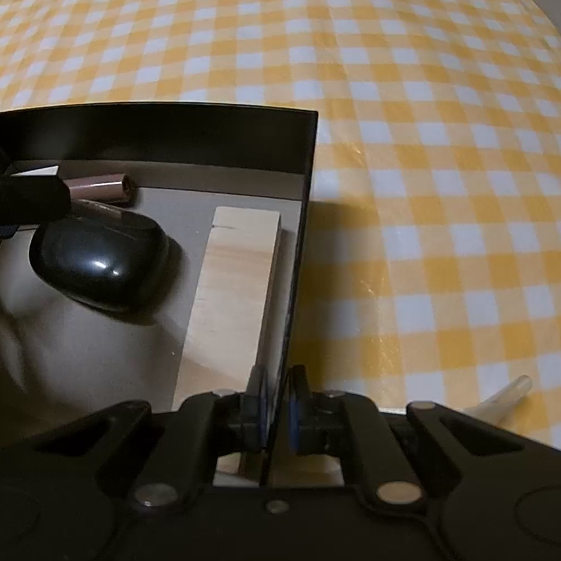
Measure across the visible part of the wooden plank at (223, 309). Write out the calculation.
Real size ≈ 3.2 cm
Opposite edges: (193, 304), (264, 318)
Apparent size = √((264 − 193)² + (318 − 304)²) = 72 px
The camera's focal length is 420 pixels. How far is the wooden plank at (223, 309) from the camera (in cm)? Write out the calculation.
Depth = focal length × real size ÷ apparent size = 420 × 3.2 ÷ 72 = 18.7 cm
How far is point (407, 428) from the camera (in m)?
0.083
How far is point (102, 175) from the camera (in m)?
0.214
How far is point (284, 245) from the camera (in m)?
0.204
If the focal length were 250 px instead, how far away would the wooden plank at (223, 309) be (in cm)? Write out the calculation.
Depth = focal length × real size ÷ apparent size = 250 × 3.2 ÷ 72 = 11.1 cm
